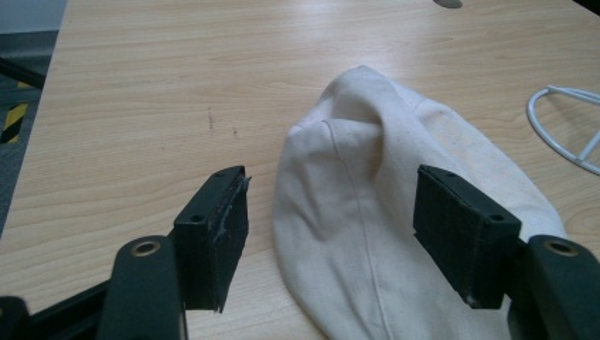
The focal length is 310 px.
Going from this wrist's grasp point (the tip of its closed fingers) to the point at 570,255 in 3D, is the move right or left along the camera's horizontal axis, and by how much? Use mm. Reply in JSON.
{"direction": "right", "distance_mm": 44}

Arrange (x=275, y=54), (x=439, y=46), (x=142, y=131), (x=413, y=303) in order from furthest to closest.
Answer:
(x=439, y=46), (x=275, y=54), (x=142, y=131), (x=413, y=303)

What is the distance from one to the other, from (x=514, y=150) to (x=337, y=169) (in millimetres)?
225

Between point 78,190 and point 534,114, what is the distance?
44.2 centimetres

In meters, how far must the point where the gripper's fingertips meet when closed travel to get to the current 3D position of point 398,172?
0.06

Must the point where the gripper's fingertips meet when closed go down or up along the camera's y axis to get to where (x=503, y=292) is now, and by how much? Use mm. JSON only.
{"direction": "down", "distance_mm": 21}

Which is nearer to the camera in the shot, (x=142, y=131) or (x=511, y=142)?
(x=142, y=131)

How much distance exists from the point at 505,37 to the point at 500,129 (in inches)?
8.38

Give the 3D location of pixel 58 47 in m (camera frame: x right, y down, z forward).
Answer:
(-0.264, -0.134, 0.333)

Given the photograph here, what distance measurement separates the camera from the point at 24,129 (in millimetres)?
1021

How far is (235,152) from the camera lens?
266 mm

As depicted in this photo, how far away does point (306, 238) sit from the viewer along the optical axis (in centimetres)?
19.9

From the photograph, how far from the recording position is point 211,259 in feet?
0.23

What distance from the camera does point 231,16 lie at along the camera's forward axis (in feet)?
1.32

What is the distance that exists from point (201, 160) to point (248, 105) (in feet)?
0.26

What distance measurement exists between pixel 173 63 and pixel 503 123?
0.36 meters

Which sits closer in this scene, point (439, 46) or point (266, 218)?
point (266, 218)

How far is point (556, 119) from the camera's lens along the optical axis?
33.7cm

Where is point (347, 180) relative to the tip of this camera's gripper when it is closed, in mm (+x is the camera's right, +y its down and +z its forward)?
(18, -1, 70)

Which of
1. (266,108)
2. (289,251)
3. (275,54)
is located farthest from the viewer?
(275,54)

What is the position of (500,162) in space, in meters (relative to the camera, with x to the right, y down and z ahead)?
(0.158, -0.006, 0.241)

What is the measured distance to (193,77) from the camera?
0.32 meters

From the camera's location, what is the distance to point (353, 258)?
185mm

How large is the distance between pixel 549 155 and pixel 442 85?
5.06 inches

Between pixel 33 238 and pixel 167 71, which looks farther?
pixel 167 71

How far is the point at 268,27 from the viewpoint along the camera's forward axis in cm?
39.4

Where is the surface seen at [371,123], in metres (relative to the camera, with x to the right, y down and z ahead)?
(0.039, -0.025, 0.168)
